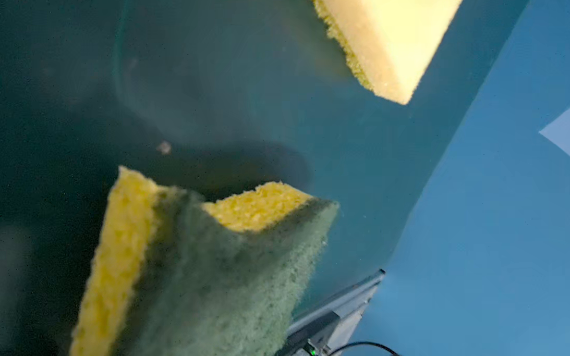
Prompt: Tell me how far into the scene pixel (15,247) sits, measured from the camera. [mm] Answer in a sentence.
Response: Relative to the camera, pixel (15,247) sits at a depth of 62 mm.

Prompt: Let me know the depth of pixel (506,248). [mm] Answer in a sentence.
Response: In this image, the depth of pixel (506,248) is roughly 477 mm.

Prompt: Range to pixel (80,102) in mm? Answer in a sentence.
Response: From the viewpoint of this photo, pixel (80,102) is 60 mm away.

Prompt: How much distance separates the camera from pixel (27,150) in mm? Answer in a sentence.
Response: The camera's distance to pixel (27,150) comes out to 56 mm.

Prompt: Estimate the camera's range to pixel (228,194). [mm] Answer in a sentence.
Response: Pixel (228,194) lies at roughly 118 mm from the camera.

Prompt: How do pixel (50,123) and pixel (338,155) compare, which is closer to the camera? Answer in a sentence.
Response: Comparing how far pixel (50,123) and pixel (338,155) are from the camera, the nearer is pixel (50,123).

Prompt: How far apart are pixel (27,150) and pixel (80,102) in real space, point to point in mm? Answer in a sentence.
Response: The direct distance between pixel (27,150) and pixel (80,102) works out to 12 mm.

